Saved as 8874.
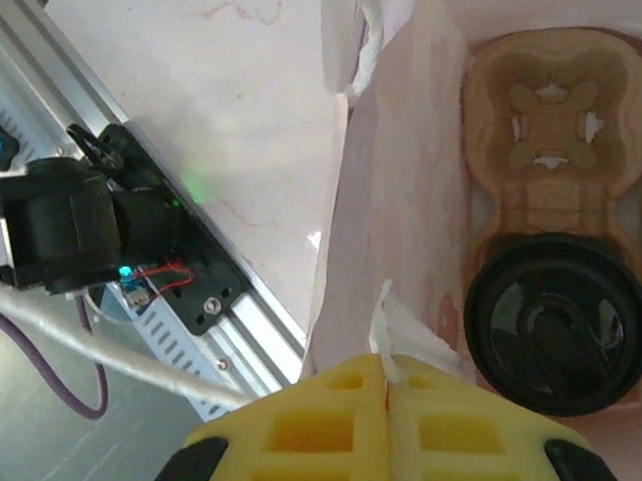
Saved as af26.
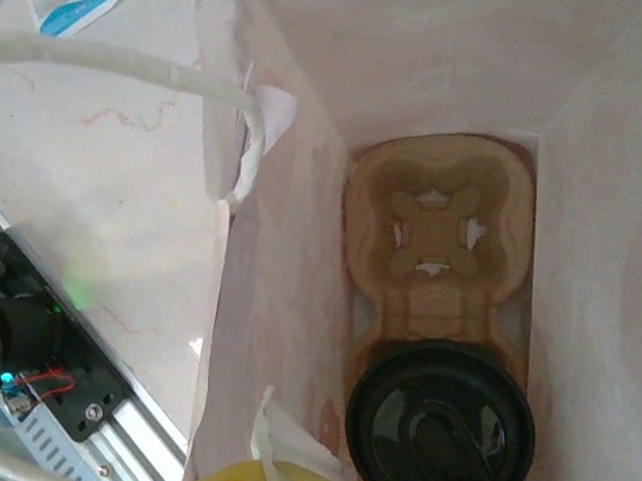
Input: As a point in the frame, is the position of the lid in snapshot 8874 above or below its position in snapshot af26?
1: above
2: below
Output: 1
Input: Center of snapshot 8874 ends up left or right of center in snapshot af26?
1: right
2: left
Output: 2
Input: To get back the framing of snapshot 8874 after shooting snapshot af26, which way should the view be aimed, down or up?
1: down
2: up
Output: 1
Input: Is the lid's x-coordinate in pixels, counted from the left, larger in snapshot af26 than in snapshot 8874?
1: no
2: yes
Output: 1
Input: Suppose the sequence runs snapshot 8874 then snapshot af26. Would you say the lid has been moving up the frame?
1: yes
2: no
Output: 2
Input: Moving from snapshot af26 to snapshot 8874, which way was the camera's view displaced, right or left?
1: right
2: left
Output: 2
